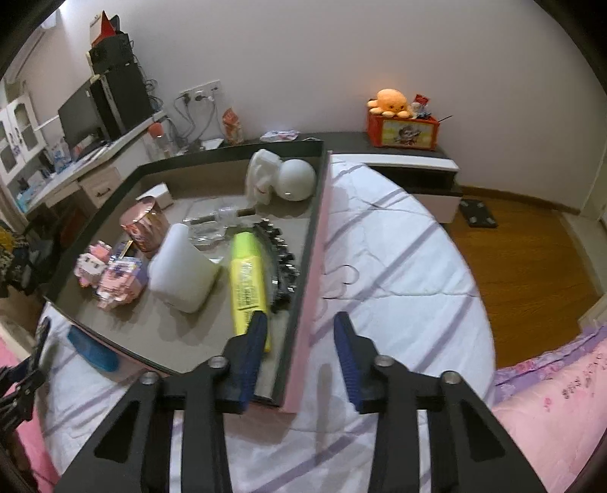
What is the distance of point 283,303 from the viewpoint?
0.167m

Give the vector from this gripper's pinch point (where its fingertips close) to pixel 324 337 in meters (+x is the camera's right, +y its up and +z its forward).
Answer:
(0.016, -0.016, 0.024)

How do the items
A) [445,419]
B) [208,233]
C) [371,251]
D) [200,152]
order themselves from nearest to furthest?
1. [445,419]
2. [371,251]
3. [208,233]
4. [200,152]

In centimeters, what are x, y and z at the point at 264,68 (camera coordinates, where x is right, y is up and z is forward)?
(-16.7, 93.0, 84.8)

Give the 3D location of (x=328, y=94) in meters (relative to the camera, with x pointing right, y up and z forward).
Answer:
(0.148, 0.826, 0.950)

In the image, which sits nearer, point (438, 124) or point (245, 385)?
point (245, 385)

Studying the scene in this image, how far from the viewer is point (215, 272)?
178 mm

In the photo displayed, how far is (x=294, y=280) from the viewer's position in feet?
0.557

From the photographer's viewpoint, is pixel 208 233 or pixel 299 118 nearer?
pixel 208 233

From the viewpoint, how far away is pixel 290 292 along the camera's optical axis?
164 millimetres

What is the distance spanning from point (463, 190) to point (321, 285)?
64.59 inches

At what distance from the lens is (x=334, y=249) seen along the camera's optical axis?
0.199m

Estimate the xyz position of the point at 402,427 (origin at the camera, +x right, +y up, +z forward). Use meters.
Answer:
(0.026, -0.042, 0.043)

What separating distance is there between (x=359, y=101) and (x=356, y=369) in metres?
1.262

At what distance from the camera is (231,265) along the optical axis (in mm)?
181

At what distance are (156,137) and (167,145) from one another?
7.7cm

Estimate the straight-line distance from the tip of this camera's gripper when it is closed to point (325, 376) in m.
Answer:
0.042

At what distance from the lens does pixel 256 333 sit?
0.099m

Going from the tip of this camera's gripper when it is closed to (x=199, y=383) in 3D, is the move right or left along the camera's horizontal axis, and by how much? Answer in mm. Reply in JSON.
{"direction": "left", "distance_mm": 33}

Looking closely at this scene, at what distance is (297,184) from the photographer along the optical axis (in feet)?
0.713

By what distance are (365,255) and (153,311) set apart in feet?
0.635

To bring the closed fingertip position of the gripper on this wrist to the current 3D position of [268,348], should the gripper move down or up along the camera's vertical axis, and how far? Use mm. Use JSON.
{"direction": "down", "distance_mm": 22}

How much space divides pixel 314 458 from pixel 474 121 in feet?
5.232

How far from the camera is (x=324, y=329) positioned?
0.514 feet

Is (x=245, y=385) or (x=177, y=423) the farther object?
(x=177, y=423)

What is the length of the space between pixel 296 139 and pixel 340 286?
3.569ft

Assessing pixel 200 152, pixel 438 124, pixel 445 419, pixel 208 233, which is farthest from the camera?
pixel 438 124
